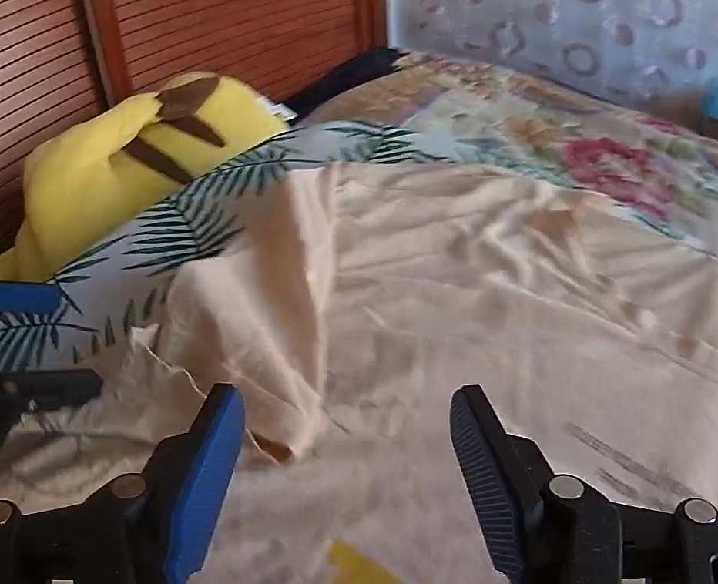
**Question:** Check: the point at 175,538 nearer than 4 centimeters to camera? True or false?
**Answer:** False.

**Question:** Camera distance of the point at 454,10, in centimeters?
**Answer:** Approx. 177.3 centimeters.

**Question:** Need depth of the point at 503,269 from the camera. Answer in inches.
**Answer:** Approx. 9.5 inches.

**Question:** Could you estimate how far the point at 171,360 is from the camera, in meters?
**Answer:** Approx. 0.194 meters.

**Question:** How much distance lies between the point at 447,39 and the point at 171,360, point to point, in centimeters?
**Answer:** Approx. 209.5 centimeters.

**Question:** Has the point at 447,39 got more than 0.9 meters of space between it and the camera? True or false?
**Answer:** True.

